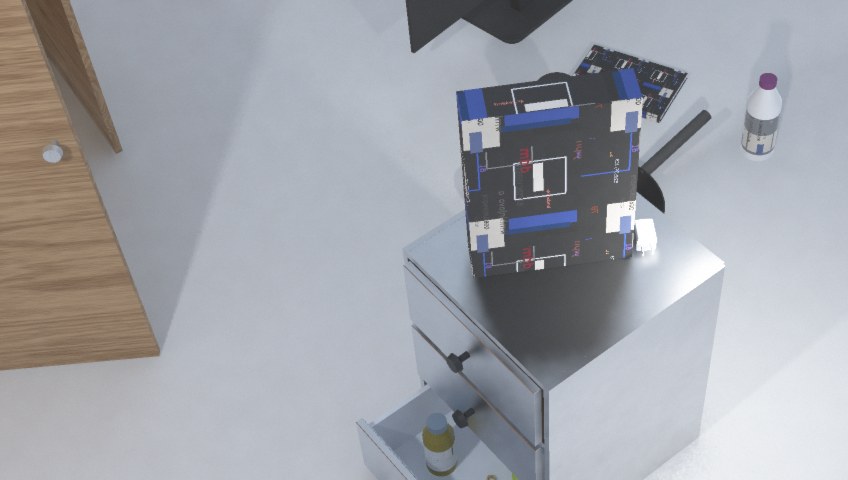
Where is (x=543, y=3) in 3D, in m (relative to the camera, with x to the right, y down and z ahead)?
(0.244, -0.484, 2.738)

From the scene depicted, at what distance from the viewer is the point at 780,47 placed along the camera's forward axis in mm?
2616

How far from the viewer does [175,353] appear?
224.6 centimetres

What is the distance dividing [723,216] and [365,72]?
77.0 cm

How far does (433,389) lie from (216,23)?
1.14 metres

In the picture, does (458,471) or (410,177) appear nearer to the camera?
(458,471)

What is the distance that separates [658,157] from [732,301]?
30.8 centimetres

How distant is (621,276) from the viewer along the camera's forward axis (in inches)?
68.91

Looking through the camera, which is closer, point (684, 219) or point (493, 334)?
point (493, 334)

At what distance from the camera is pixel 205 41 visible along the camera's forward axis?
275.6cm

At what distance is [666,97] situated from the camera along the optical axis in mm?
2531

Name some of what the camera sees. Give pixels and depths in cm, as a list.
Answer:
- charger (644, 235): 176.0 cm

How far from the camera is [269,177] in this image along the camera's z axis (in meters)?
2.49

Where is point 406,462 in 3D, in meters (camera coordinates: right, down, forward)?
(-0.027, 0.343, 2.062)

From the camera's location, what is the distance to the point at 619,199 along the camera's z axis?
167.9 centimetres

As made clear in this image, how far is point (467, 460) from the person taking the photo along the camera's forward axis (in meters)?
2.06

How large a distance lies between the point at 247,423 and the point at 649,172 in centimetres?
83.2

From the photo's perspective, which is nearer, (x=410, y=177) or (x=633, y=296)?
(x=633, y=296)
